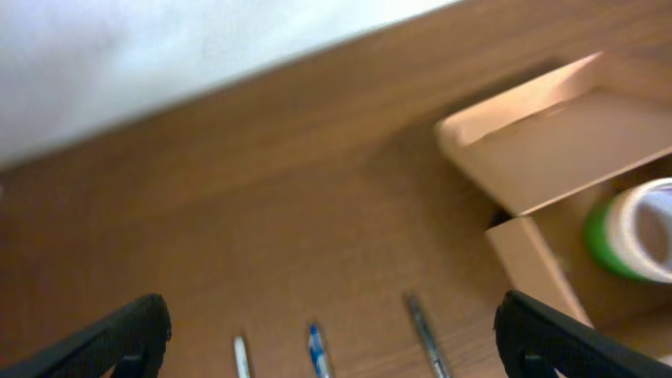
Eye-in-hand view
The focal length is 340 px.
Seen in this image, does the white marker at pixel x=238, y=342 lie left or right of the gripper?
left
In the picture, would the white marker at pixel x=238, y=342 be moved right or left to get to the grey pen at pixel x=437, y=358?
right
Is the blue pen at pixel x=316, y=347 to the right of the parallel jaws?
no
